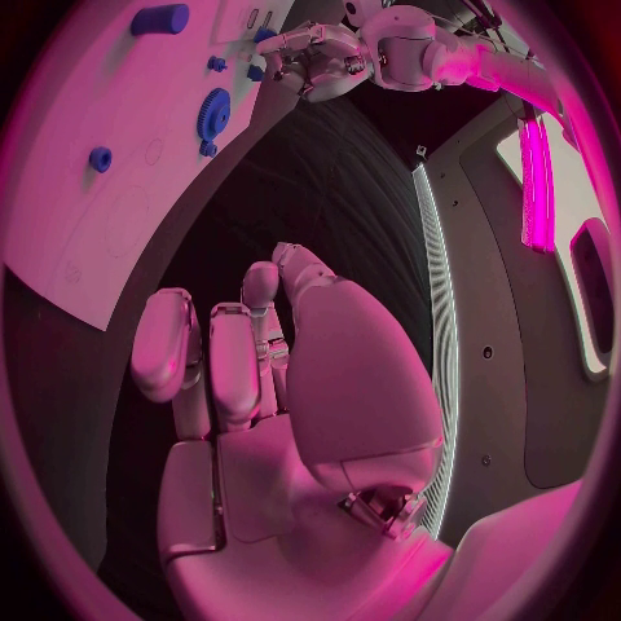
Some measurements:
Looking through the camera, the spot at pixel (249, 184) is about 2.3 ft away.
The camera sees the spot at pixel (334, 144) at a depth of 3.7 ft.
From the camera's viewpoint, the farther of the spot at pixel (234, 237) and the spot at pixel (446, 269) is the spot at pixel (446, 269).
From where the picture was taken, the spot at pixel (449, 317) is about 4.3 ft away.
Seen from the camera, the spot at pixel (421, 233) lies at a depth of 5.6 ft.
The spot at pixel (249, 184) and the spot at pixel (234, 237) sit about 0.8 ft from each other.
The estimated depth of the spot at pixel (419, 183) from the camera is 7.0 ft.
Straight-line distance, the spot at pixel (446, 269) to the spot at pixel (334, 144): 4.9 ft.
